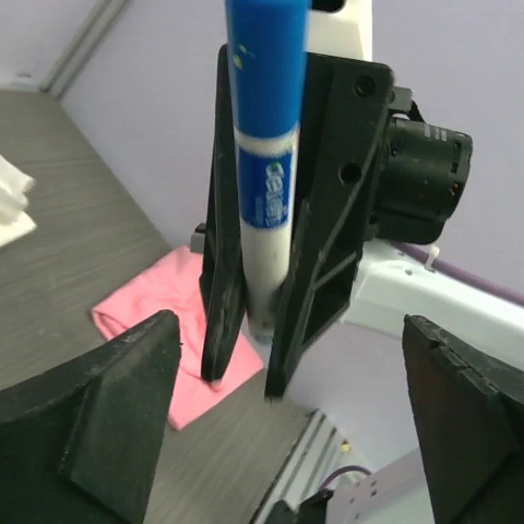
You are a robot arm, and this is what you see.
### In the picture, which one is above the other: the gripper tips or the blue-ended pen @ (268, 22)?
the blue-ended pen @ (268, 22)

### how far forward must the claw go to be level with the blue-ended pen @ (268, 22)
0.9 centimeters

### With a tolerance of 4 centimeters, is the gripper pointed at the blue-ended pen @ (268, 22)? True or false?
false

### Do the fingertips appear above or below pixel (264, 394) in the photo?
above

